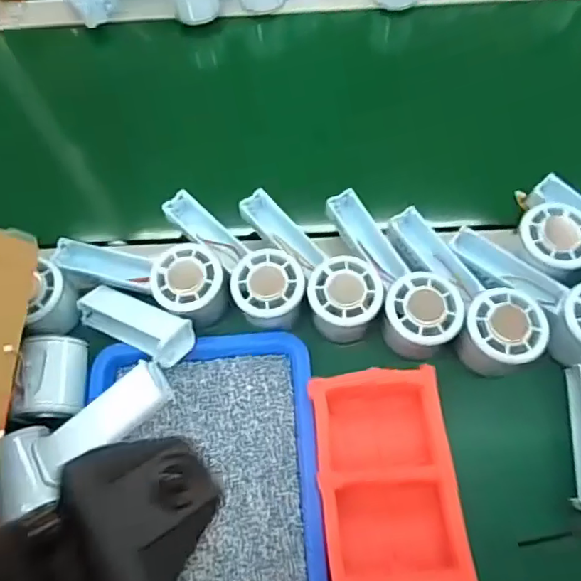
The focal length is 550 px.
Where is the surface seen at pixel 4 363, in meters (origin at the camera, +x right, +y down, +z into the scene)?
(-0.185, 0.047, 0.356)

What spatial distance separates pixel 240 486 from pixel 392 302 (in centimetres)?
17.9

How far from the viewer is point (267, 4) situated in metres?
0.63

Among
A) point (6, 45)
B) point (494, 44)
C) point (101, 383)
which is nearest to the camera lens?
point (101, 383)

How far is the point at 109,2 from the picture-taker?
62.1 cm

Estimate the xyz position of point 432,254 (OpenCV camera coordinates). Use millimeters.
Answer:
(122, -32, 475)

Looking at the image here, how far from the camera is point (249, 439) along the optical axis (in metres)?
0.44

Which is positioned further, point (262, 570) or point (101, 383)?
point (101, 383)

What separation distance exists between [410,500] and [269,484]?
0.337 feet

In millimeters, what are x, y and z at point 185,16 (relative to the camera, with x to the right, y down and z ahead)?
(-124, -324, 611)

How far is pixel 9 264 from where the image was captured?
1.184 feet

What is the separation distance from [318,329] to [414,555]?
179 millimetres

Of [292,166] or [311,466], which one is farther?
[292,166]

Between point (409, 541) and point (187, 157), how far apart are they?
685 millimetres

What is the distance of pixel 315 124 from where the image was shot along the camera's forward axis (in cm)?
88.3

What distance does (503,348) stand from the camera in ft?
1.34

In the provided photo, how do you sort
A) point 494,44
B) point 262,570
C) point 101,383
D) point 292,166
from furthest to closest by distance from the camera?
1. point 292,166
2. point 494,44
3. point 101,383
4. point 262,570

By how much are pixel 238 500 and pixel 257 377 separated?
0.09m

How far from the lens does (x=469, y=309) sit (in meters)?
0.42

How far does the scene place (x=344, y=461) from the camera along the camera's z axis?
17.02 inches

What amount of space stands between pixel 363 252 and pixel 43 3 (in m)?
0.55

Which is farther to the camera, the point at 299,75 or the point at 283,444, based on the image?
the point at 299,75

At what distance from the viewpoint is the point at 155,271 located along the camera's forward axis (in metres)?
0.44
